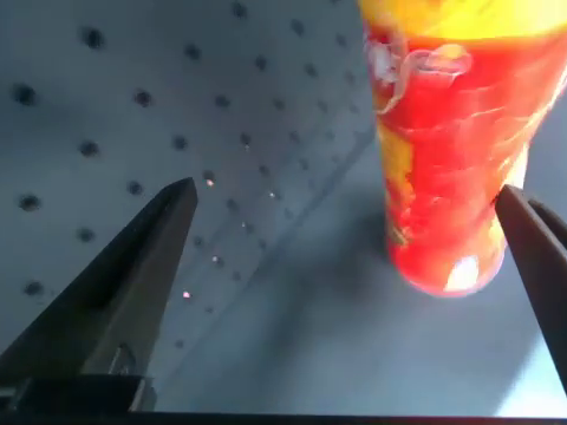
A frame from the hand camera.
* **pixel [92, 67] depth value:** 12 centimetres.
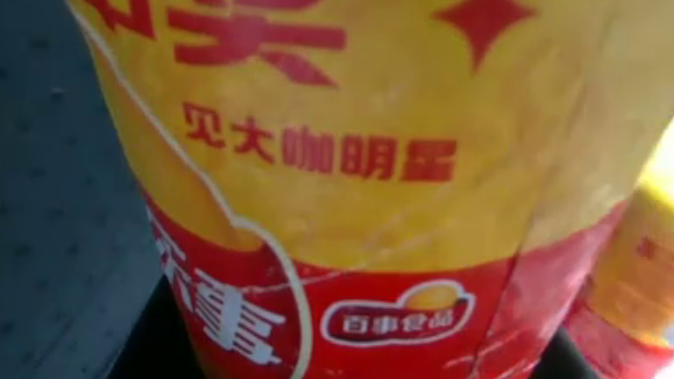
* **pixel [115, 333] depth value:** 33 centimetres.
